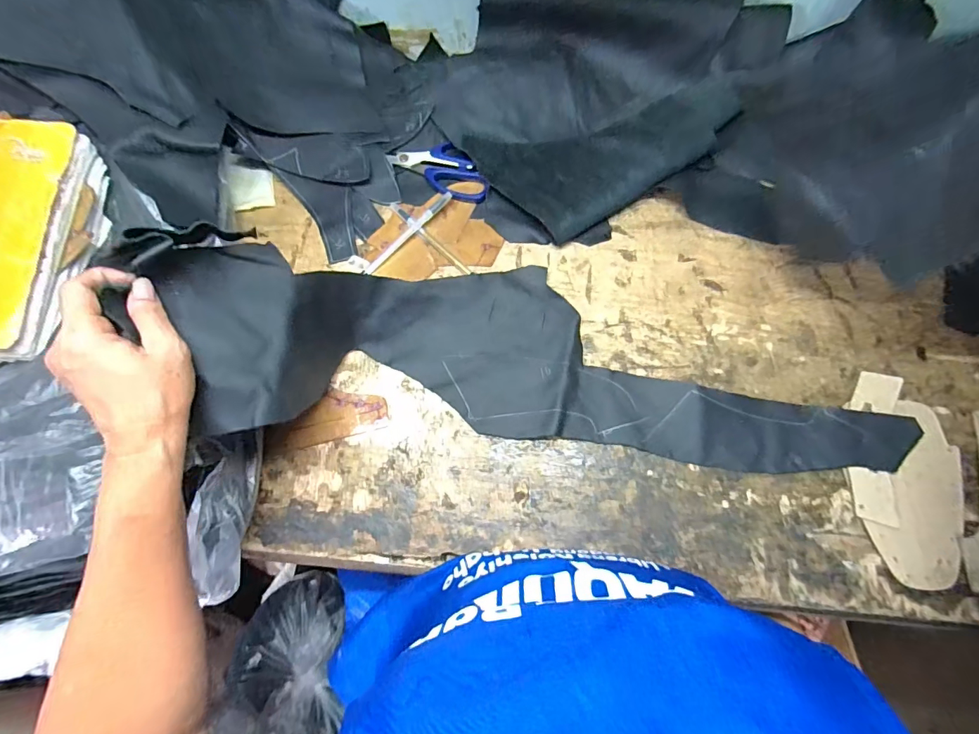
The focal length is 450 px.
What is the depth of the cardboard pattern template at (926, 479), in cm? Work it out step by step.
Opposite edges: (900, 377), (904, 585)
True size ≈ 19.3 cm
Apparent size = sqrt((904 - 900)^2 + (585 - 377)^2) = 208 px
Distance = focal length * true size / apparent size = 450 * 19.3 / 208 = 41.8 cm
